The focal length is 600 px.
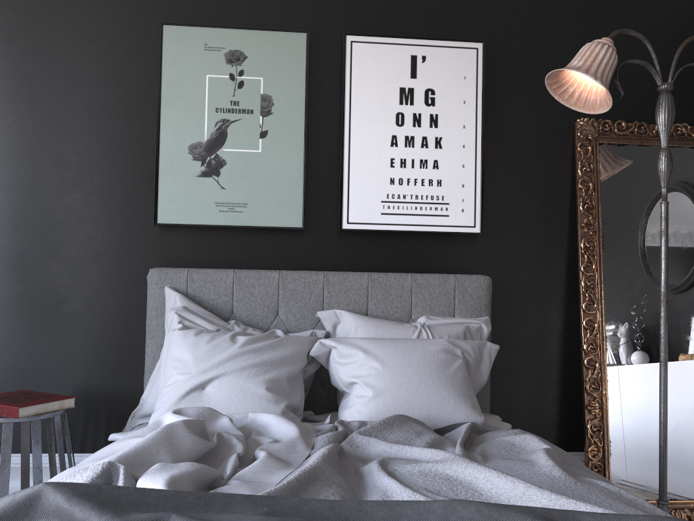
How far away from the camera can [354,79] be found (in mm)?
3250

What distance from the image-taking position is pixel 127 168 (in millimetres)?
3184

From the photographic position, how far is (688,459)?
3.21 meters

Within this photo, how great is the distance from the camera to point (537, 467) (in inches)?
69.1

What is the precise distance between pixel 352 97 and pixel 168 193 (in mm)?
1105

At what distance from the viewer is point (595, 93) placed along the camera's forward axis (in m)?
2.77

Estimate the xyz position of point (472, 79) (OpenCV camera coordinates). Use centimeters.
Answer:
(69, -106, 331)

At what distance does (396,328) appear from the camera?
2.93m

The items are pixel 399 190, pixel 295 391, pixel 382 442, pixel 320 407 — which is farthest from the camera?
pixel 399 190

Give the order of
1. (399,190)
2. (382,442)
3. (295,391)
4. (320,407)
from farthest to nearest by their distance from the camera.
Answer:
1. (399,190)
2. (320,407)
3. (295,391)
4. (382,442)

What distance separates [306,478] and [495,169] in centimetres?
234

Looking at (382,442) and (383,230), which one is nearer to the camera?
(382,442)

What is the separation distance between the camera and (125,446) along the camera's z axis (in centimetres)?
178

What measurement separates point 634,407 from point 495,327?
0.84 metres

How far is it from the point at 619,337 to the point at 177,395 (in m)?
2.32

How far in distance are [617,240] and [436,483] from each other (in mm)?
2260

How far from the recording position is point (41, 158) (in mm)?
3147

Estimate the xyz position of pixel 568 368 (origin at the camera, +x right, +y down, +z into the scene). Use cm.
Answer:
(124, 54, 336)

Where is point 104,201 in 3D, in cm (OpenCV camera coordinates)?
(-128, -37, 317)

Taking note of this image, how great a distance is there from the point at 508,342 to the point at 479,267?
0.45 meters

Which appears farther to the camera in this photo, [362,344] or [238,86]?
[238,86]

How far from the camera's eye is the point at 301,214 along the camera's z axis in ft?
10.5
